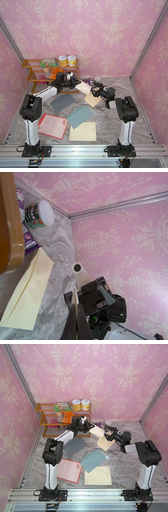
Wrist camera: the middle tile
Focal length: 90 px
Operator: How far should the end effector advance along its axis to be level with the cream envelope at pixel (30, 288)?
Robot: around 0.145 meters
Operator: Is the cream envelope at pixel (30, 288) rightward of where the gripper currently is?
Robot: nope
